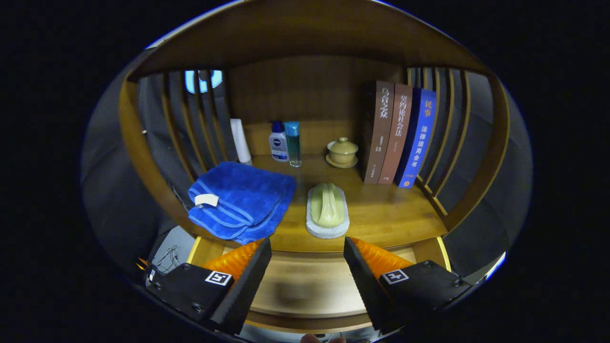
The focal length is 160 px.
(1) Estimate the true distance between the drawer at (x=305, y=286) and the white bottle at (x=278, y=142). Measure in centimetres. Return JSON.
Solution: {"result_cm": 40.5}
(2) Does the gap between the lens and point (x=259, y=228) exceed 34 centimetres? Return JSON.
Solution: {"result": false}
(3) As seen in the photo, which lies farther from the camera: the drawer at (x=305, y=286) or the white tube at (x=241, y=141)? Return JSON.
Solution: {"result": "white tube"}
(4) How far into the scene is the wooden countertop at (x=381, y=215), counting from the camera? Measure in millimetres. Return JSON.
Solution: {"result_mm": 271}
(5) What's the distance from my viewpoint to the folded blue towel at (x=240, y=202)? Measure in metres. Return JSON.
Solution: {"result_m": 0.236}
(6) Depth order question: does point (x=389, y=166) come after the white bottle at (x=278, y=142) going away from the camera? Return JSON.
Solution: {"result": false}
